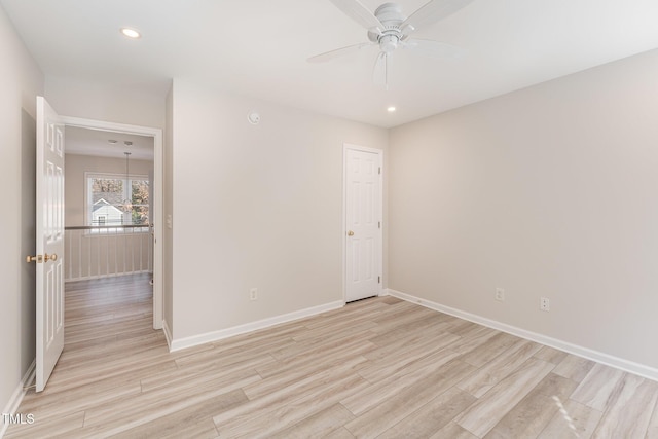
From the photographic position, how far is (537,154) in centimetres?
288

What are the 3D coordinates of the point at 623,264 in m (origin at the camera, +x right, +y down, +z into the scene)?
(2.38, 0.37, 2.43)

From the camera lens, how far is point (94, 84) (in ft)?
9.23

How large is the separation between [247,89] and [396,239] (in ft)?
9.07

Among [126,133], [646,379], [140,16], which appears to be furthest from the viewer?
[126,133]

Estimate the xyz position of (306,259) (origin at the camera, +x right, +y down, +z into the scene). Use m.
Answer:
(-0.27, 0.49, 3.64)

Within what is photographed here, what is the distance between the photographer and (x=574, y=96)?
2645 mm

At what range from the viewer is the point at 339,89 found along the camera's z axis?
118 inches

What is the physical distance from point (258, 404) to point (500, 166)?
3.13 meters

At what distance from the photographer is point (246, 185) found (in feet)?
10.3

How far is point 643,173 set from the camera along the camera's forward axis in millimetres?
2332

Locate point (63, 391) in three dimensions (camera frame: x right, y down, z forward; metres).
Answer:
(-1.87, 1.21, 2.11)

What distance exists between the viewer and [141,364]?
2508 mm

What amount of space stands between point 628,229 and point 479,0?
2.14 meters

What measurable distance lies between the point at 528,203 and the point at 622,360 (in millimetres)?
1463

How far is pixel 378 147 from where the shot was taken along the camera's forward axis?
14.1 feet

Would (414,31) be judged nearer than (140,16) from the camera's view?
Yes

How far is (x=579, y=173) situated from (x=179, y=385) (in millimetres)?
3700

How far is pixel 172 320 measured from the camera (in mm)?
2793

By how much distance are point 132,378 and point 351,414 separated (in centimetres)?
169

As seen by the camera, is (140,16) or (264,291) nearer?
(140,16)

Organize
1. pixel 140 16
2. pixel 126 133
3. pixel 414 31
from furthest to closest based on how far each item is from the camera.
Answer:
pixel 126 133
pixel 140 16
pixel 414 31

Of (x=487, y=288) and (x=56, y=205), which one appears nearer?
(x=56, y=205)
